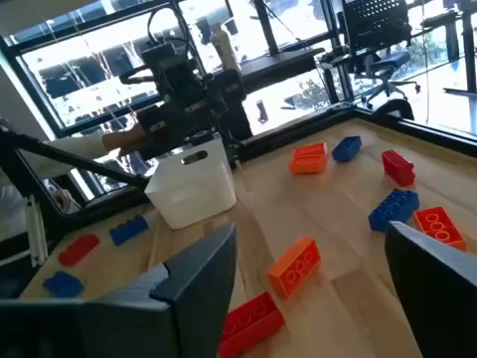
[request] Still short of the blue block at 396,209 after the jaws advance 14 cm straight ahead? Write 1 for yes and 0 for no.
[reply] 1
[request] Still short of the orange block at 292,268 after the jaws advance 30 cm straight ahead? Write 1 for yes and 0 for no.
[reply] 0
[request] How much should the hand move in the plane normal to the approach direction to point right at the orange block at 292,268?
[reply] left 0.1 cm / down 15.0 cm
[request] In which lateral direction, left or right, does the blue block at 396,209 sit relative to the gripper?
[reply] right
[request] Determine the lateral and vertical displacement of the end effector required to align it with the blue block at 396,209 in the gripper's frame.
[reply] right 12.2 cm / down 11.0 cm
